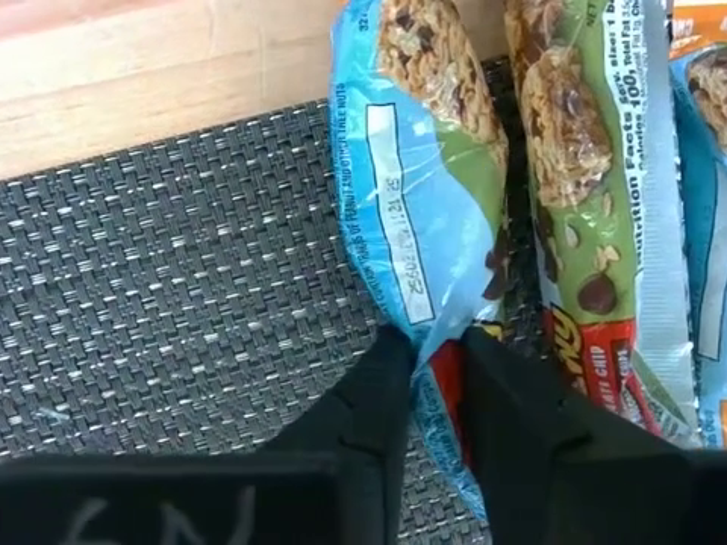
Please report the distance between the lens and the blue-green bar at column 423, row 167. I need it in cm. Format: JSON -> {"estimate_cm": 9.2}
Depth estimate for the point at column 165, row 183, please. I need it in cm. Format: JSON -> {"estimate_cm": 11.2}
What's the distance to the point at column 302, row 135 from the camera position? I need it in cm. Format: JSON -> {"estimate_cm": 11.1}
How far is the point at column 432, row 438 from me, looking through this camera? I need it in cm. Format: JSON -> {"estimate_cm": 9.7}
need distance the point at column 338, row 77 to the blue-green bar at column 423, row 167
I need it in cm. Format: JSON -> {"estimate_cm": 2.3}
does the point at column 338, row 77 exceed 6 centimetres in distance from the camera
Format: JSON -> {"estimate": true}
